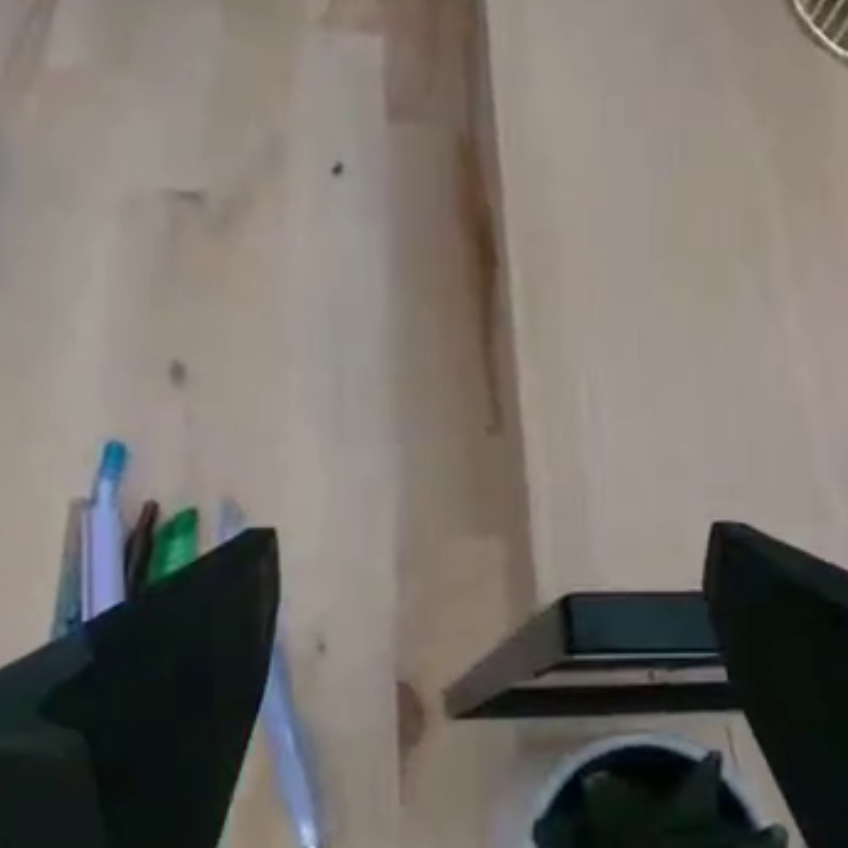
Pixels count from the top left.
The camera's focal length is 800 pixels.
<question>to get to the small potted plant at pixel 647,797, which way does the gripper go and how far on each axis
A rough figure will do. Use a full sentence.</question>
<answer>Getting the fingertips onto the small potted plant at pixel 647,797 requires moving 53 mm to the right, 120 mm down and 74 mm forward.</answer>
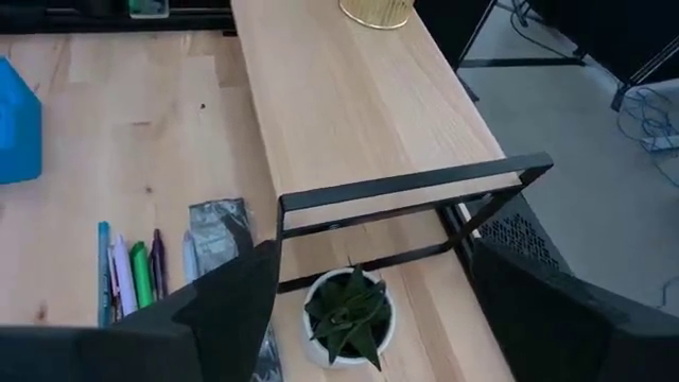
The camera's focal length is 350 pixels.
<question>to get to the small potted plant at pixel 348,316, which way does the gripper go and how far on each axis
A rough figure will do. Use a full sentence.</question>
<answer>Getting the fingertips onto the small potted plant at pixel 348,316 requires moving 6 mm to the left, 125 mm down and 117 mm forward.</answer>
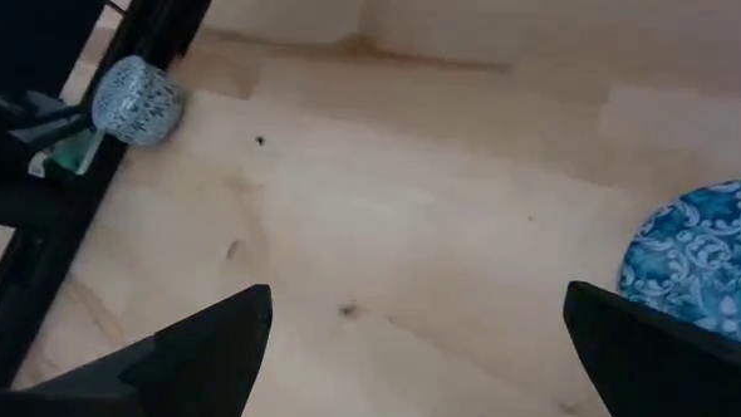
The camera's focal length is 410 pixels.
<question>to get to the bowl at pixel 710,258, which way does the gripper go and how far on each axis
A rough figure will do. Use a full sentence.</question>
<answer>Getting the fingertips onto the bowl at pixel 710,258 requires moving 77 mm to the right, 11 mm up and 2 mm forward.</answer>
